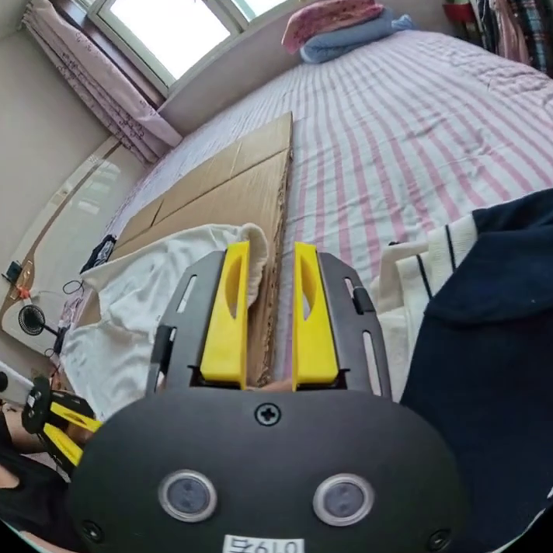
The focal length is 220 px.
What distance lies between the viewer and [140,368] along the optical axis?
1.408 ft

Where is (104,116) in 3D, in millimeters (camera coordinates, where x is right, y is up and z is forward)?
(-2269, 2025, 1797)

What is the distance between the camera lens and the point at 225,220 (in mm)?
627

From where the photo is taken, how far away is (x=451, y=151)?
325 millimetres

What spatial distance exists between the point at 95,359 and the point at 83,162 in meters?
2.633

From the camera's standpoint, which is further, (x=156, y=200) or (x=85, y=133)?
(x=85, y=133)

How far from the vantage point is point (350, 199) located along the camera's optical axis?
428 mm

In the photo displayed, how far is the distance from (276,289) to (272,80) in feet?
7.671

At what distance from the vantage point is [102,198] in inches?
79.73

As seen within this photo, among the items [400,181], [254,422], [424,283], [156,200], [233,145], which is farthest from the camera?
[156,200]

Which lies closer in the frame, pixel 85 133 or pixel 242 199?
pixel 242 199

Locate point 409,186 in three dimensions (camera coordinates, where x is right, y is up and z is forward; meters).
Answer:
(0.262, 0.167, 0.359)

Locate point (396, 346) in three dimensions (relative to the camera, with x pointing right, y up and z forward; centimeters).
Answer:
(13.5, -8.2, 22.4)

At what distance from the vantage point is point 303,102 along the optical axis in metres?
0.873

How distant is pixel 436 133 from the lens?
1.193 feet

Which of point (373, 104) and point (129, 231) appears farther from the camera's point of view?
point (129, 231)

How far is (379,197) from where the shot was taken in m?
0.389

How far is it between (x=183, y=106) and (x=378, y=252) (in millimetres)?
2871

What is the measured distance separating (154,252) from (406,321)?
888 millimetres

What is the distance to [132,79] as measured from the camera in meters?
1.650

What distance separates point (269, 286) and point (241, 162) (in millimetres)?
622

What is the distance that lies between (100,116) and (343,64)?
118.39 inches

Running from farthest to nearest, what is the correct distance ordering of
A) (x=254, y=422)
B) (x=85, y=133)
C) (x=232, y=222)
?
(x=85, y=133) > (x=232, y=222) > (x=254, y=422)
